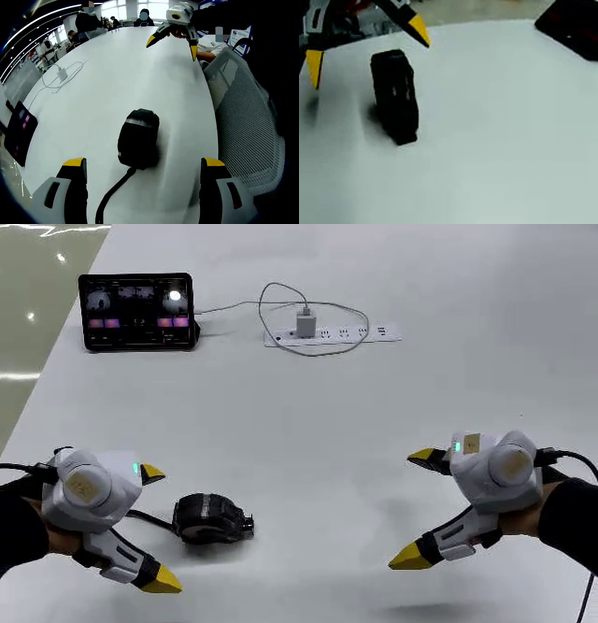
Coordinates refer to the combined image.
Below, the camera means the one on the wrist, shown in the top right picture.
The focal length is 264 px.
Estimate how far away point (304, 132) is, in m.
0.304
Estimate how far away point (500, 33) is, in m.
0.532
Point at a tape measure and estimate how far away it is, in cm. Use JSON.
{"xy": [394, 94], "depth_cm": 29.2}
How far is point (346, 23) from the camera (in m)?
1.035
